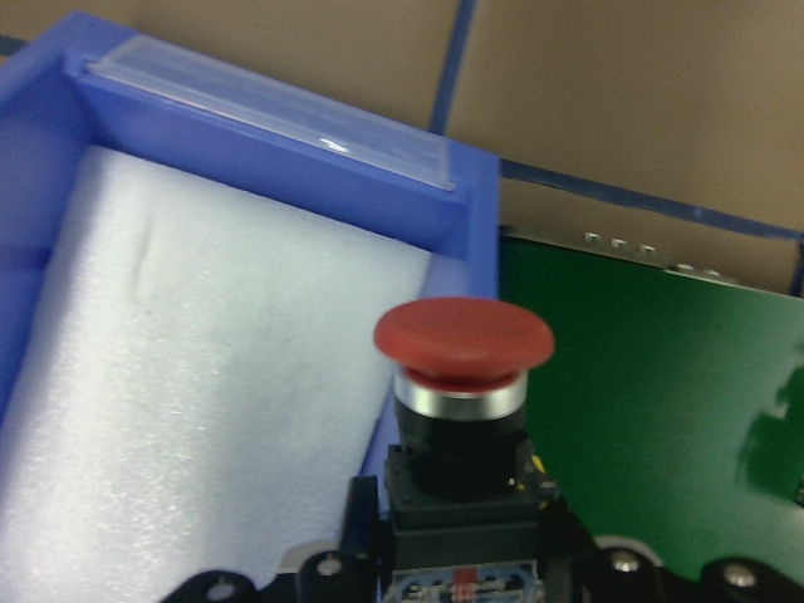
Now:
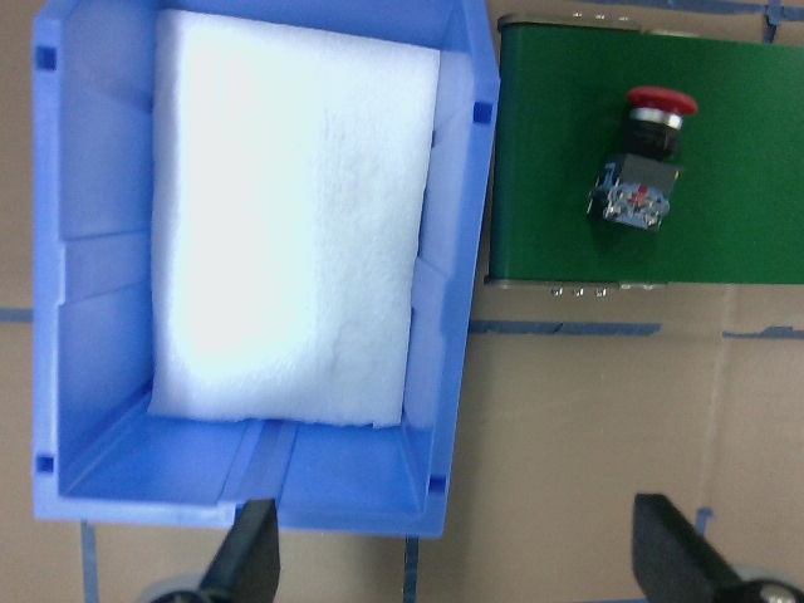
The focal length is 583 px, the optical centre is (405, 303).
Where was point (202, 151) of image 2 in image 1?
[99, 328]
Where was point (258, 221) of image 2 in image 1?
[152, 428]
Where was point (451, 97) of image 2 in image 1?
hidden
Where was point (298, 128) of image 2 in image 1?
[231, 320]
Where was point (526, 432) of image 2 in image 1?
out of view
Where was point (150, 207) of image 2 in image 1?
[12, 386]
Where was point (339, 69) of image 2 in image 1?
[299, 257]
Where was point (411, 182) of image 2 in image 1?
[362, 410]
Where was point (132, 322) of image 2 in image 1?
out of view
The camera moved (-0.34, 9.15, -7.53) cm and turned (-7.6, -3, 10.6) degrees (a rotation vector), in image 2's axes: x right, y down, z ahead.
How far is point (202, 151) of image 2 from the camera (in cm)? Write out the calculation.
Match in image 1: (99, 328)
Lens distortion: small
With the camera's turn undone = (99, 328) rotated by (7.6, 3, -10.6) degrees = (140, 303)
Disparity in y = 303 - 151 = 152 px
Pixels from centre = 303 - 303 = 0 px
Depth = (focal length * move down - pixels from centre * move ahead) / disparity = (583 * 9.15 - 0 * (-7.53)) / 152 = (5334.45 - 0) / 152 = 5334.45 / 152 = 35.1 cm
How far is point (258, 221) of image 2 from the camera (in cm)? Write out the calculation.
Match in image 1: (152, 428)
Lens distortion: small
With the camera's turn undone = (152, 428) rotated by (7.6, 3, -10.6) degrees = (212, 387)
Disparity in y = 387 - 221 = 166 px
Pixels from centre = 387 - 303 = 84 px
Depth = (focal length * move down - pixels from centre * move ahead) / disparity = (583 * 9.15 - 84 * (-7.53)) / 166 = (5334.45 - (-632.52)) / 166 = 5966.97 / 166 = 35.9 cm
